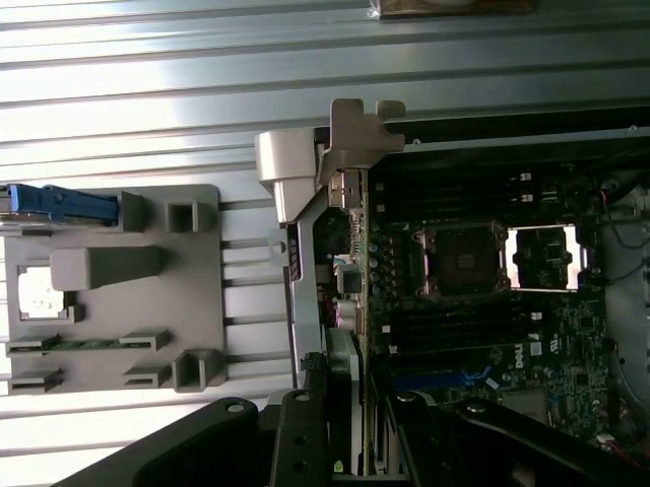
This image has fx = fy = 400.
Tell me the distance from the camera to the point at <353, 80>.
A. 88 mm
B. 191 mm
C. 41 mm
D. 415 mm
D
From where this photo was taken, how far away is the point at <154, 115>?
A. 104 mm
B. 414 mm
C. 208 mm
B
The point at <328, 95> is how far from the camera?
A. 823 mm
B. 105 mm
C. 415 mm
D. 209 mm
C
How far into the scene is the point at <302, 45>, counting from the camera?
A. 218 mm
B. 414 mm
B
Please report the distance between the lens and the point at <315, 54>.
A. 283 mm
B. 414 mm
B
